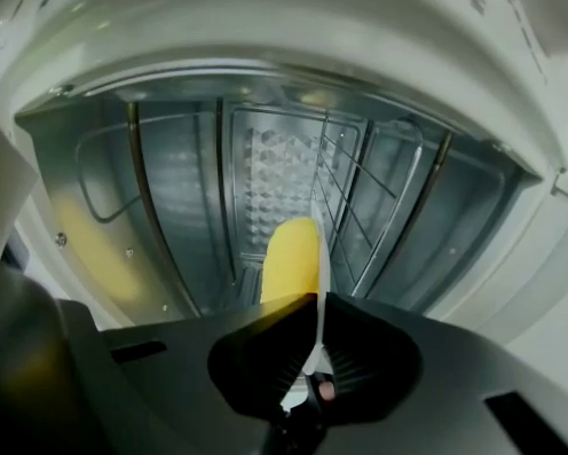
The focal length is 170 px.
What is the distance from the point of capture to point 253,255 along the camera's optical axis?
375 mm

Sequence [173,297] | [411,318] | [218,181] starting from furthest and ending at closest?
[218,181] > [173,297] > [411,318]

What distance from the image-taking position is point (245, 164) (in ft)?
0.88

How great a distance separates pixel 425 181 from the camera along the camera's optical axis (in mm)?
86

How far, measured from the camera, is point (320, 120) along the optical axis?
221 mm

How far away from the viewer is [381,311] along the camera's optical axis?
68 millimetres

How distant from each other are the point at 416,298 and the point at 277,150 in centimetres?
25.6

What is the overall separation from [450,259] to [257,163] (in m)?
0.27

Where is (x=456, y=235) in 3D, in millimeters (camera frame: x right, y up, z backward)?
(106, -8, -76)

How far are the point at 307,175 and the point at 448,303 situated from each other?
24.8 centimetres

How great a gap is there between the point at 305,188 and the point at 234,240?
0.16 metres

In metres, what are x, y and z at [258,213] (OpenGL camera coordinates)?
(-0.047, 0.025, -0.319)

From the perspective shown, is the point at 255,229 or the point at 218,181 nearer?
the point at 218,181

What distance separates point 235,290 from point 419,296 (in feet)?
1.00

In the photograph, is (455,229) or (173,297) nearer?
(455,229)

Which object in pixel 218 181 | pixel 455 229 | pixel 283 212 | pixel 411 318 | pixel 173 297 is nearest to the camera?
pixel 411 318

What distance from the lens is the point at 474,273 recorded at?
6.1cm

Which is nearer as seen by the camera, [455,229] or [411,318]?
[411,318]

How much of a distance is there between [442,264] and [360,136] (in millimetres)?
203

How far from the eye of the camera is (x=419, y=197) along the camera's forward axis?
0.09m

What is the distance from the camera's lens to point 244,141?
0.25m

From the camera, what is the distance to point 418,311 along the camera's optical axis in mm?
106

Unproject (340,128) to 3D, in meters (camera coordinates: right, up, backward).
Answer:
(0.080, 0.146, -0.221)
